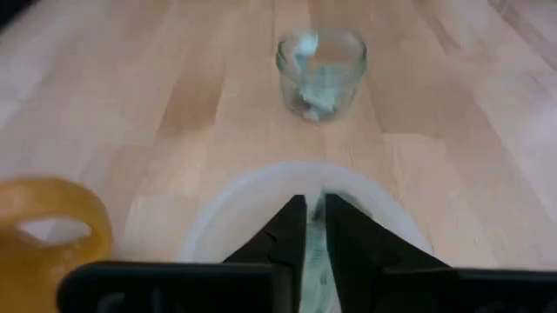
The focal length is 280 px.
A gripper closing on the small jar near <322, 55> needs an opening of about 6.3 centimeters.
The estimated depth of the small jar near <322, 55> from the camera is 23.5 centimeters.
